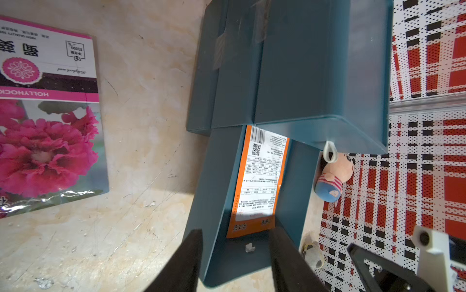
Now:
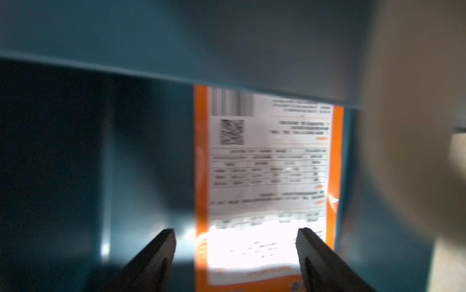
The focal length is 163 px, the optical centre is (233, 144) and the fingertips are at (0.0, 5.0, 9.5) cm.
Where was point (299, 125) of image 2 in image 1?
[275, 151]
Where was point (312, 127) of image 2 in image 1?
[278, 152]
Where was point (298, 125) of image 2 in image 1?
[275, 151]
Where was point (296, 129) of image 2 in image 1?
[274, 152]
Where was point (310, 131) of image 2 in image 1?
[278, 154]
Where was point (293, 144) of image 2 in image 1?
[272, 158]
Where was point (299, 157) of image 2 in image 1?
[273, 164]
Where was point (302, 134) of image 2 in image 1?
[275, 154]
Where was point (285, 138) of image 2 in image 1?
[271, 155]
